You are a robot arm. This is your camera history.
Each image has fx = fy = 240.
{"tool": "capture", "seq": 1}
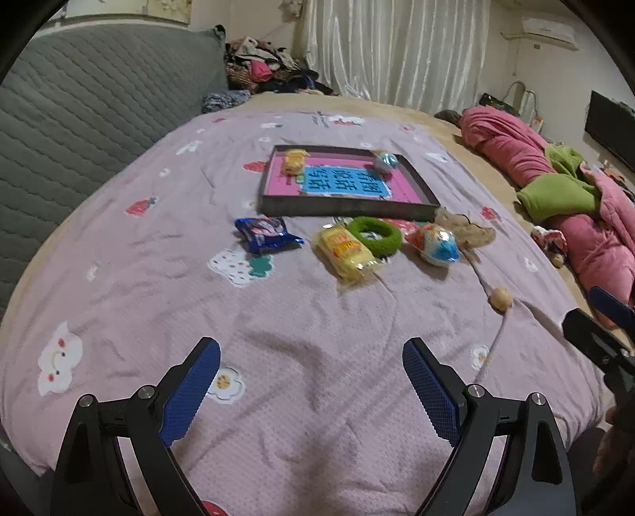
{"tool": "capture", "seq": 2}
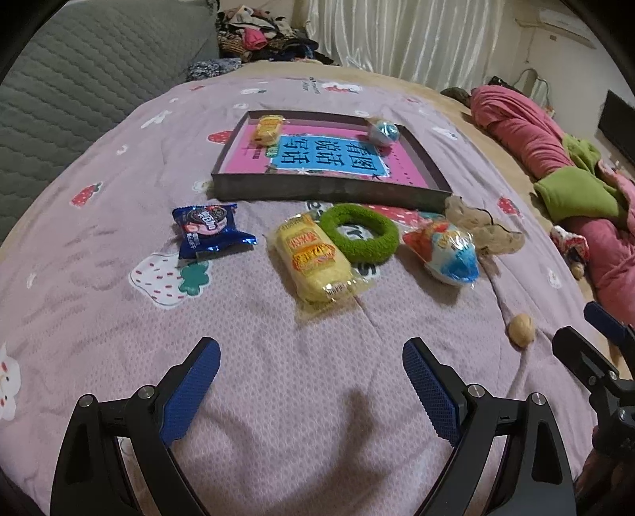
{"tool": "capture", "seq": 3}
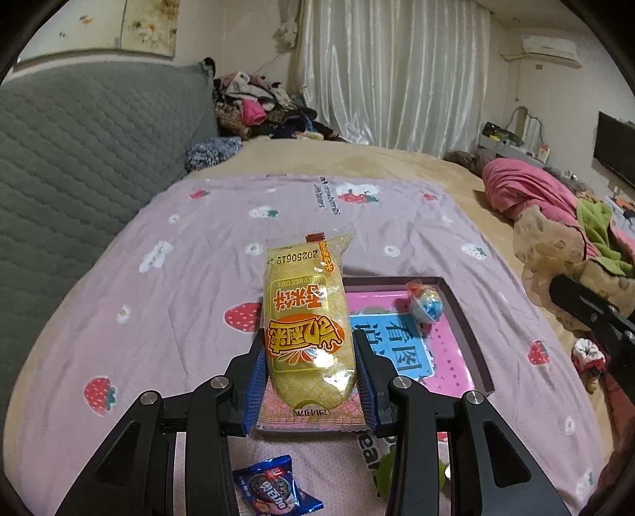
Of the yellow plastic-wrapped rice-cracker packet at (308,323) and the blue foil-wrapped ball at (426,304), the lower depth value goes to the yellow plastic-wrapped rice-cracker packet.
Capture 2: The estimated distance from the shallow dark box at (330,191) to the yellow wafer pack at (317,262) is 125 mm.
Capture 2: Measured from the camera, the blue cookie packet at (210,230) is 199 mm away.
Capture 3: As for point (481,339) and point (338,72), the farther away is point (338,72).
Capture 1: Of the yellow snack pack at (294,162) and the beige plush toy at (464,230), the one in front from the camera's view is the beige plush toy.
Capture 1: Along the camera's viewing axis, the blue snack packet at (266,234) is 294 mm out.
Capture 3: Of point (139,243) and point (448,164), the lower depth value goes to point (139,243).
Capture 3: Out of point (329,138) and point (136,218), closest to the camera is point (136,218).
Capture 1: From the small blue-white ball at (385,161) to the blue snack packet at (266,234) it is 317 mm.
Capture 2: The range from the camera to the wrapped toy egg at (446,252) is 182 mm.
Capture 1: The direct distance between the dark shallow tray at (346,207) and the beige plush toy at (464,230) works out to 187 mm.
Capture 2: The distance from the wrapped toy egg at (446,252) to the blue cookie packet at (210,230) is 202 mm.
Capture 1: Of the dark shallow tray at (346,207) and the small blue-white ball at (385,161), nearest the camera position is the dark shallow tray.
